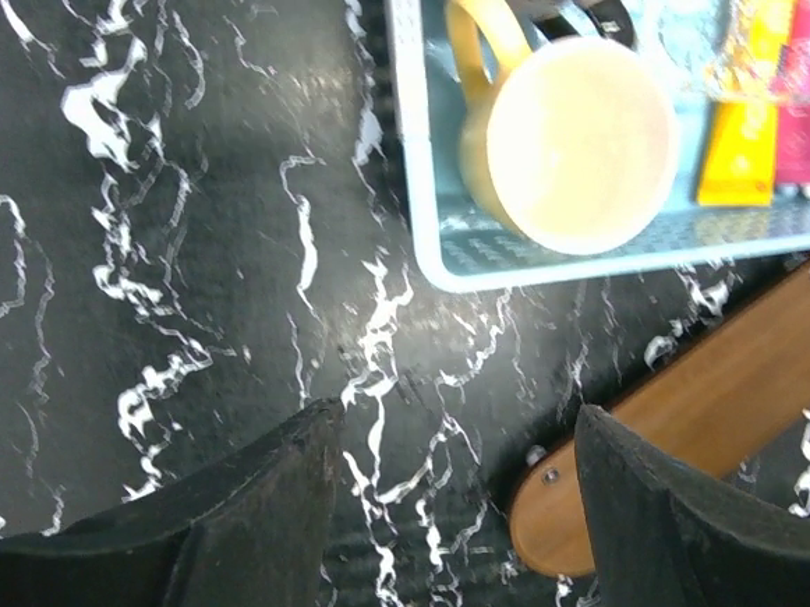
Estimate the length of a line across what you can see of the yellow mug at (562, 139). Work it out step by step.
True size ~ 7.9 cm
Edge pixels: (562, 39), (562, 251)
Size in the image = 251 - 39 = 212 px
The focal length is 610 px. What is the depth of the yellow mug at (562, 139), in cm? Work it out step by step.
Depth = focal length * true size / size in the image = 610 * 7.9 / 212 = 22.7 cm
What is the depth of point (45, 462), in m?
0.320
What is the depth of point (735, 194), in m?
0.365
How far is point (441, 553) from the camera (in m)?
0.409
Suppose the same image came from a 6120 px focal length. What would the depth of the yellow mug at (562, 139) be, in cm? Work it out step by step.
Depth = focal length * true size / size in the image = 6120 * 7.9 / 212 = 228.1 cm
